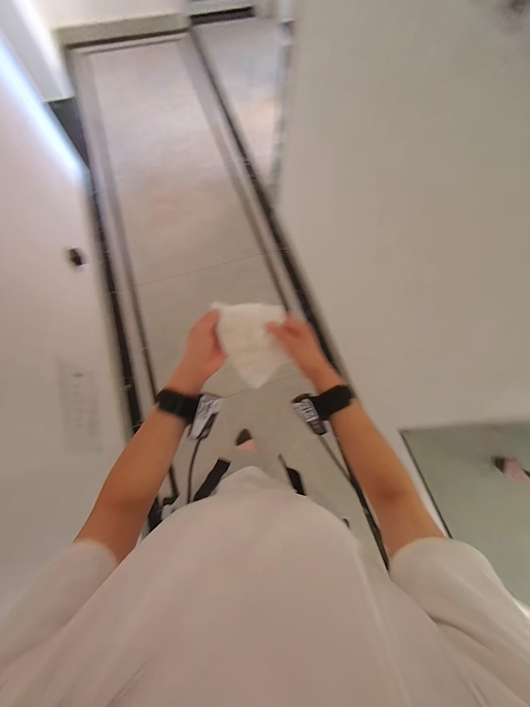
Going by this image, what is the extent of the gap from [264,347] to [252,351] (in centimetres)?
2.2

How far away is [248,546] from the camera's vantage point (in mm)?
253

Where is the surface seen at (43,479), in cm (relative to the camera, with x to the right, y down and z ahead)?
(-59.2, 33.7, 72.5)

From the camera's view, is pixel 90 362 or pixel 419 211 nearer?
pixel 419 211

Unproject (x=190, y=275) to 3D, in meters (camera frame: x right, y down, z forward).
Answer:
(-0.461, -0.481, 1.673)

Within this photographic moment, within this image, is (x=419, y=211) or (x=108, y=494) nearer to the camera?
(x=108, y=494)

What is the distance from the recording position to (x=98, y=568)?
0.252 metres

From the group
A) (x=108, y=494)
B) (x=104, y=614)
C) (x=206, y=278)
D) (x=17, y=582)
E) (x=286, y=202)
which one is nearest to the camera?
(x=104, y=614)

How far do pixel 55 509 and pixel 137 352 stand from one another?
0.852 m

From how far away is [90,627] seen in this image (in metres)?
0.192

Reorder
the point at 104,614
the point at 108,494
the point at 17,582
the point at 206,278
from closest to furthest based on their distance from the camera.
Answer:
1. the point at 104,614
2. the point at 108,494
3. the point at 17,582
4. the point at 206,278

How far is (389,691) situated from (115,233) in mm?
2121

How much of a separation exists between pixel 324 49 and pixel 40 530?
1.732 m

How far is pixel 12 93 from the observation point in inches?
48.06

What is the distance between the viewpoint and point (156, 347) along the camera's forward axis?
4.993ft

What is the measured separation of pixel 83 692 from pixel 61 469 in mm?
791

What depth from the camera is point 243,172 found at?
1.936 metres

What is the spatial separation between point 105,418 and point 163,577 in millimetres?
1062

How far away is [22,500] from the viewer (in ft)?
2.226

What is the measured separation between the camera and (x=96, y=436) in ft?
3.305

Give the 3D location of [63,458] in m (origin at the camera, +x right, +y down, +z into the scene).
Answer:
(-0.578, 0.302, 0.777)

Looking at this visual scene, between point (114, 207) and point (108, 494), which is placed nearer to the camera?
point (108, 494)

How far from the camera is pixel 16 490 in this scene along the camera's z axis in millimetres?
664
